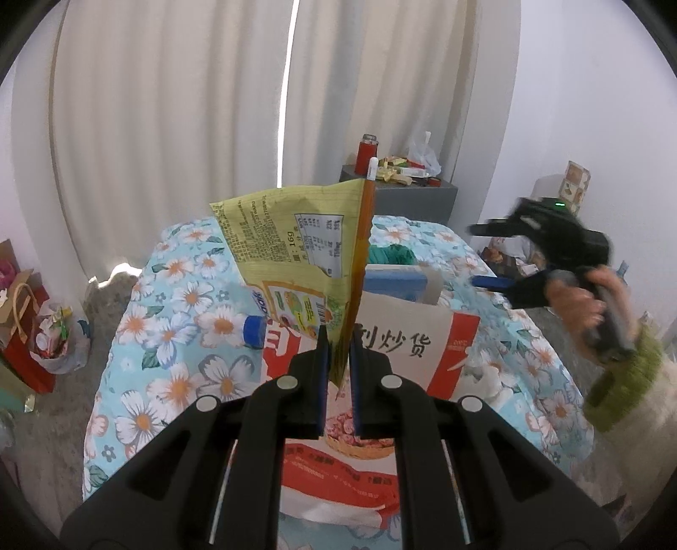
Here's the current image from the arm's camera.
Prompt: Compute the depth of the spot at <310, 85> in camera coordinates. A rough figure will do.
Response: 839 mm

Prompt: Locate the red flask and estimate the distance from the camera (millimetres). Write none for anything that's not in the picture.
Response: <366, 155>, 1054 mm

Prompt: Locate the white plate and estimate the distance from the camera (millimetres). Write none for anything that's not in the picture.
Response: none

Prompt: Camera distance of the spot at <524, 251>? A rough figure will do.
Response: 1311 mm

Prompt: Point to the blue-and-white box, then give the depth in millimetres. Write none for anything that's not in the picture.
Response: <397, 284>, 271 mm

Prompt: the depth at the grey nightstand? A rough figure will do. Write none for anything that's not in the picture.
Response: 1058 mm

